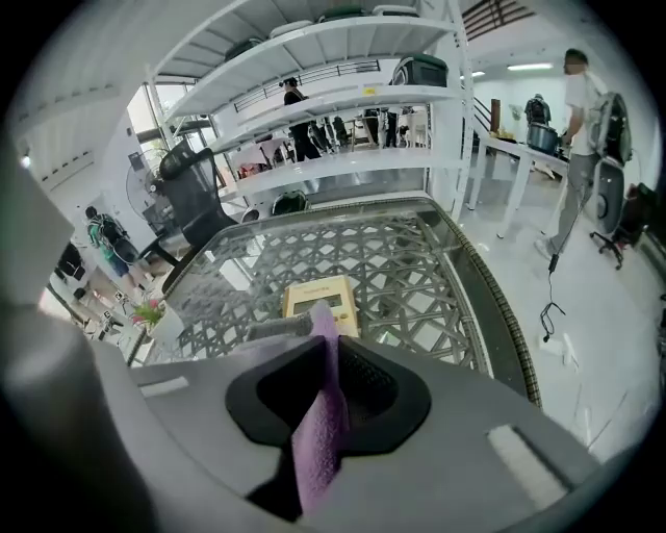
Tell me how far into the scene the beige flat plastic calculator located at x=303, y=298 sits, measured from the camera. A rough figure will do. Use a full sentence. The depth of the beige flat plastic calculator located at x=303, y=298 is 18 cm.
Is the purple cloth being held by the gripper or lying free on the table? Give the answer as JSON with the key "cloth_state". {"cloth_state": "held by the gripper"}
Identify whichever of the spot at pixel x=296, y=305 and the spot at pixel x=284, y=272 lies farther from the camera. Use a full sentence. As for the spot at pixel x=296, y=305 and the spot at pixel x=284, y=272, the farther away is the spot at pixel x=284, y=272.
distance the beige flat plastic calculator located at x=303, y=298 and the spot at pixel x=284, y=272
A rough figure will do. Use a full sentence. The spot at pixel x=284, y=272 lies at a distance from the beige flat plastic calculator located at x=303, y=298 of about 11 cm.
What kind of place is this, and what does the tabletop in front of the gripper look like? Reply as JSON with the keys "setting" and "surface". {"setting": "bright indoor room with white shelving and people in the background", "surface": "glass tabletop over a woven lattice pattern"}
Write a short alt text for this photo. A gripper holds a purple cloth over a glass-topped table in a bright room with white shelves and several people.
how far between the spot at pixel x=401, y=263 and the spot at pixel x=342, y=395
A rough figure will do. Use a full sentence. From the spot at pixel x=401, y=263 to the spot at pixel x=342, y=395 it is 18 cm.
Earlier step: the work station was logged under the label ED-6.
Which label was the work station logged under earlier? The work station was logged under the label ED-6.
